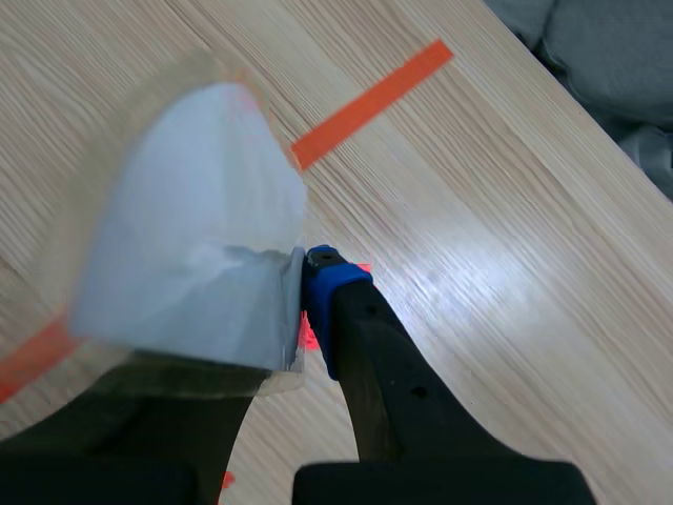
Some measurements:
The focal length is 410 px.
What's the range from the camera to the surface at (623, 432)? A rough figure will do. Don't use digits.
Two hundred eighty-eight millimetres
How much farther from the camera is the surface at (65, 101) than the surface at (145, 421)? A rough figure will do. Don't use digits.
One hundred ninety-three millimetres
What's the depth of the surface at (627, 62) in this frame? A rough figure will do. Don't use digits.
Four hundred nine millimetres
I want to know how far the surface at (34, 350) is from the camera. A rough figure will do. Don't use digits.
Two hundred twenty-four millimetres
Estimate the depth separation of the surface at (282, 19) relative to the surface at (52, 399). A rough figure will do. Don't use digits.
Eighty-three millimetres
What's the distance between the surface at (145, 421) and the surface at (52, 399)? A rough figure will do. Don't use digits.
Two hundred nine millimetres
